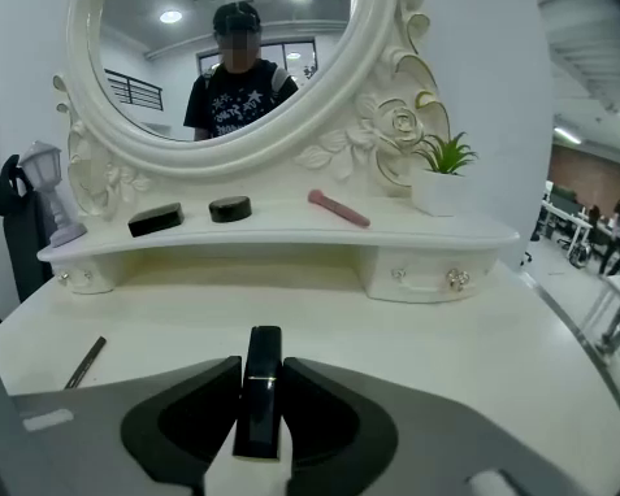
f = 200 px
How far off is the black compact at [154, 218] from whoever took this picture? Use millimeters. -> approx. 180 mm
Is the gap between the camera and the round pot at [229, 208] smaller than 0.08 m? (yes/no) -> no
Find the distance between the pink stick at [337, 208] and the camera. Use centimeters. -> approx. 20.6 cm
